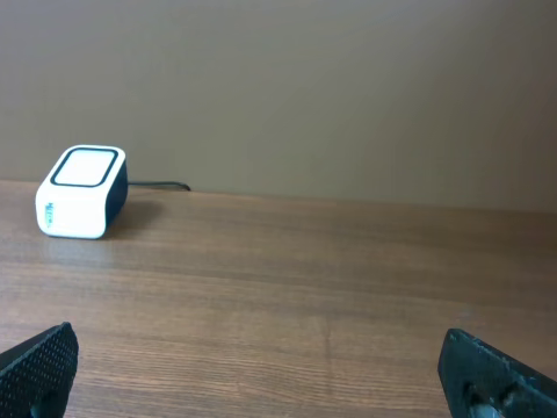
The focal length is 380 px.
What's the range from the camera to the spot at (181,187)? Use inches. 25.3 in
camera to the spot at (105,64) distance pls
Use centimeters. 55.2 cm
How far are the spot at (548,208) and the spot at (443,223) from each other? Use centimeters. 22.1 cm
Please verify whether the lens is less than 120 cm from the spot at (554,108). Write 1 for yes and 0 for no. 1
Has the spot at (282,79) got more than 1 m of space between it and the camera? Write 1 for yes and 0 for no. 0
